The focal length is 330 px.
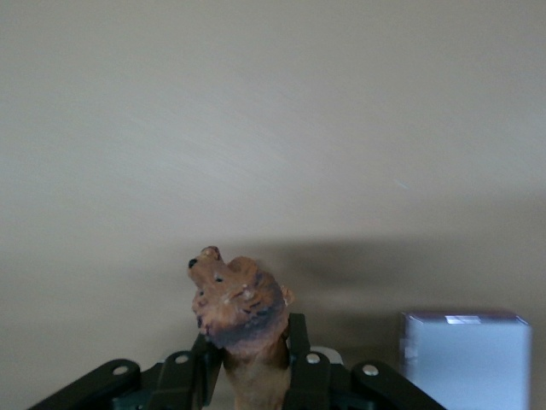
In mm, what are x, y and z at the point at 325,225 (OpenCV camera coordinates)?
(33, 11, 218)

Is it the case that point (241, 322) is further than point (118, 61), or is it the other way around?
point (118, 61)

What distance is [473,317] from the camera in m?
0.212

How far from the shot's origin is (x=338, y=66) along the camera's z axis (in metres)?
0.215

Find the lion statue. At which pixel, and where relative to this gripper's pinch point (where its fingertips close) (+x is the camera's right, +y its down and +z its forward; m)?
(241, 315), offset (-0.002, -0.024, -0.045)

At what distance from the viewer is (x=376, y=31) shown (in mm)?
214

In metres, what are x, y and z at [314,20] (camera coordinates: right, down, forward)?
(0.025, -0.122, 0.214)

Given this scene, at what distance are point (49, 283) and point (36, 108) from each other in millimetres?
116

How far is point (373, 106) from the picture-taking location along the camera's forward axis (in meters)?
0.216

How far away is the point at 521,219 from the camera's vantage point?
21.8 cm

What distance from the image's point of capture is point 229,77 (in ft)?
0.706

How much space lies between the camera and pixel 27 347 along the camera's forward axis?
0.220 metres

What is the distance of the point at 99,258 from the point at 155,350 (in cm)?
7.2

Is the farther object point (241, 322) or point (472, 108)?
point (472, 108)

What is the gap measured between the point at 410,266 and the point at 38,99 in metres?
0.269

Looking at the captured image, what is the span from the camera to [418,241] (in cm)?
21.8

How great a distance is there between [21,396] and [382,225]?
0.876 ft
